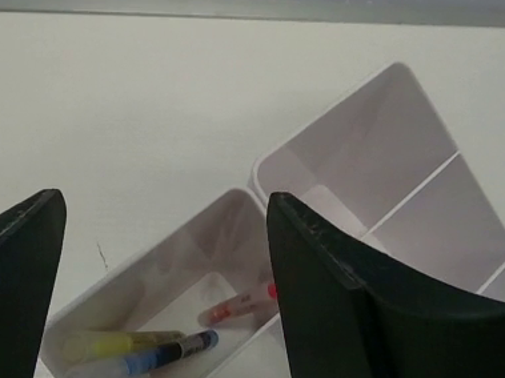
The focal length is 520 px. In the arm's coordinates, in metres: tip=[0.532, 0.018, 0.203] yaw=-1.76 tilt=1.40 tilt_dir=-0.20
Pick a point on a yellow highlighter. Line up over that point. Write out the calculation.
Yellow highlighter: at (113, 344)
Spot straight below the gripper: (164, 260)
Gap right in the picture ≈ -0.020 m
Gap up in the picture ≈ -0.025 m
Picture right, in the arm's axes = (cos(yaw), sin(yaw)) = (cos(-1.76), sin(-1.76)) = (-0.188, -0.982)
Picture up, in the arm's axes = (-sin(yaw), cos(yaw)) = (0.982, -0.188)
Move = gap right × picture right + gap up × picture up = -0.020 × (-0.188, -0.982) + (-0.025) × (0.982, -0.188) = (-0.021, 0.024) m
New position = tip + move = (0.532, 0.018) + (-0.021, 0.024) = (0.511, 0.042) m
Length of the move = √((-0.021)² + 0.024²) = 0.032 m
Lined up before moving (within 0.02 m)? 0.032 ≥ 0.02, so no
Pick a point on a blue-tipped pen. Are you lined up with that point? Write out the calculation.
Blue-tipped pen: at (171, 353)
Spot straight below the gripper: (164, 260)
Gap right in the picture ≈ 0.005 m
Gap up in the picture ≈ -0.021 m
Picture right, in the arm's axes = (cos(yaw), sin(yaw)) = (cos(-1.76), sin(-1.76)) = (-0.188, -0.982)
Picture up, in the arm's axes = (-sin(yaw), cos(yaw)) = (0.982, -0.188)
Move = gap right × picture right + gap up × picture up = 0.005 × (-0.188, -0.982) + (-0.021) × (0.982, -0.188) = (-0.022, -0.001) m
New position = tip + move = (0.532, 0.018) + (-0.022, -0.001) = (0.510, 0.017) m
Length of the move = √((-0.022)² + (-0.001)²) = 0.022 m
Lined up (within 0.02 m)? 0.022 ≥ 0.02, so no
